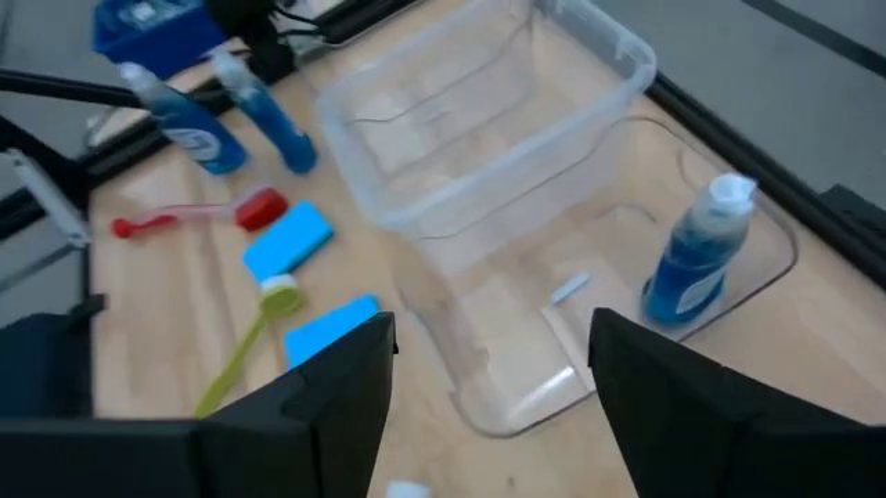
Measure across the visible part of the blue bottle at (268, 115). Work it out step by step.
Real size ≈ 16.6 cm
Endpoints: (216, 51), (311, 168)
Size in the image = √((311 − 216)² + (168 − 51)²) = 151 px
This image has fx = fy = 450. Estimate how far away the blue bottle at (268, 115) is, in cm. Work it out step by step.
Depth = focal length × real size ÷ size in the image = 450 × 16.6 ÷ 151 = 49.5 cm
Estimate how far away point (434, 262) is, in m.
0.471
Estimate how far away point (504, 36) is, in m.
0.450
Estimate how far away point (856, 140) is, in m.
1.251
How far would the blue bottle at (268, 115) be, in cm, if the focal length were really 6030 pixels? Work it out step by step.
Depth = focal length × real size ÷ size in the image = 6030 × 16.6 ÷ 151 = 662.9 cm
